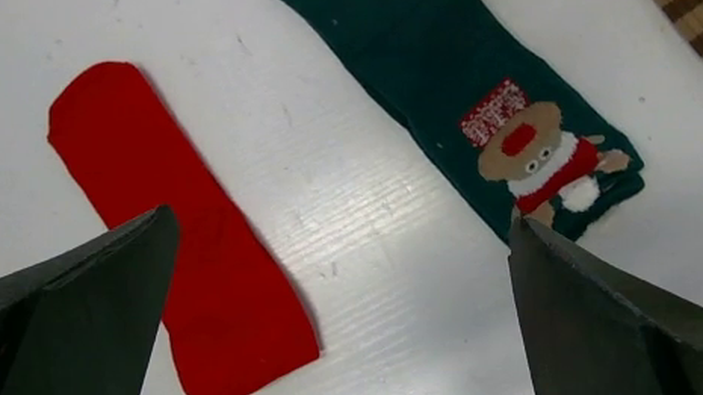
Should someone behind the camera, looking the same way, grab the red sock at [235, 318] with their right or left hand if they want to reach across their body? right
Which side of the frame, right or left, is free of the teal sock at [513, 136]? left
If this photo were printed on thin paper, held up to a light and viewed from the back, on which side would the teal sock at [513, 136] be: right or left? left
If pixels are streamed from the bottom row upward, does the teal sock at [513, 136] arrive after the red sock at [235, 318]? yes
